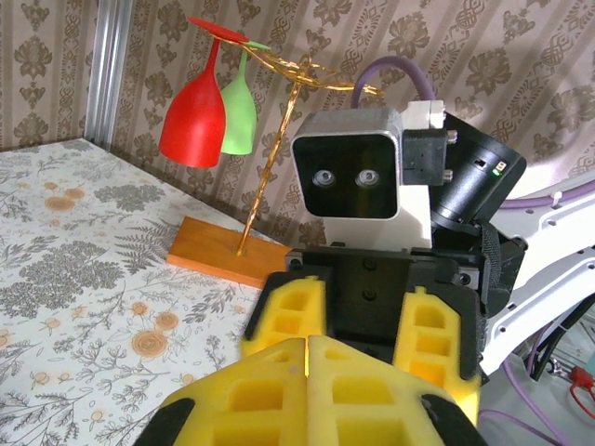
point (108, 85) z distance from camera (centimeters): 76.8
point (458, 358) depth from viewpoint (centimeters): 11.3
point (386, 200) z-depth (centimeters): 15.1
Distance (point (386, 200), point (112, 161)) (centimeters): 74.5
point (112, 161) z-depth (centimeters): 74.9
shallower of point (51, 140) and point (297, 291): point (297, 291)
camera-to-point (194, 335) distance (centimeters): 46.1
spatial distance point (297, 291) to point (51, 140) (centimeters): 80.2
